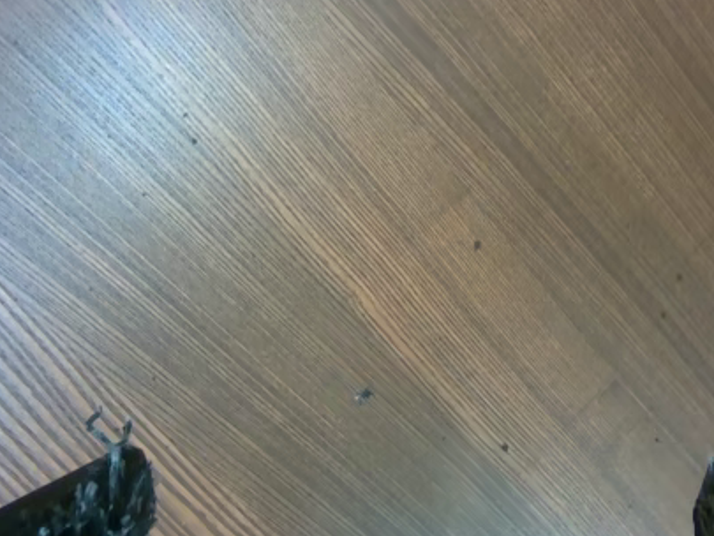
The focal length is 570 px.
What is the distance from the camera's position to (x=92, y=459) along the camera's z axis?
1.037 feet

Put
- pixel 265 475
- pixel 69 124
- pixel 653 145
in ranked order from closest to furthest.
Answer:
pixel 69 124 → pixel 265 475 → pixel 653 145

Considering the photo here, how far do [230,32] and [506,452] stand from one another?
297mm

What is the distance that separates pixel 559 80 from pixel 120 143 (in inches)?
10.28

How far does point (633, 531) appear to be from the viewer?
37.4 cm

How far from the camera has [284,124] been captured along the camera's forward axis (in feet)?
1.078

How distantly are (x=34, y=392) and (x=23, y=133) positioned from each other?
0.130 m

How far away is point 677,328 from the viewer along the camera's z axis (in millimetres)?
377

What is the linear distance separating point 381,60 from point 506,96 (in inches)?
3.19

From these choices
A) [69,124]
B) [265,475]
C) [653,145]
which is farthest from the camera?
[653,145]

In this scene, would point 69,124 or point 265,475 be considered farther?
point 265,475

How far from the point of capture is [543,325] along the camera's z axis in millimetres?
359

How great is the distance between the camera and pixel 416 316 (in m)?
0.344

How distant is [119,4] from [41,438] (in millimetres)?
226

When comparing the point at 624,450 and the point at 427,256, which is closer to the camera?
the point at 427,256

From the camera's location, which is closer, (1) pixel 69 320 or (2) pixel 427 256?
(1) pixel 69 320

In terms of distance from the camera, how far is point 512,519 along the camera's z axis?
1.173ft

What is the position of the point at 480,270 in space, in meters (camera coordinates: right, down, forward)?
(0.078, 0.002, 0.350)

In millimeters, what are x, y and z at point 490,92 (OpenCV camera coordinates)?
(84, -109, 349)

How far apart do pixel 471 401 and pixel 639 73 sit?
247 mm

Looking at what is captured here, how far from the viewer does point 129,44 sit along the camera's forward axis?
31.4cm

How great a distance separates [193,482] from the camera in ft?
1.065

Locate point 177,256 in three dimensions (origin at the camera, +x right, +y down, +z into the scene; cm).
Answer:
(-9.4, -0.6, 32.1)
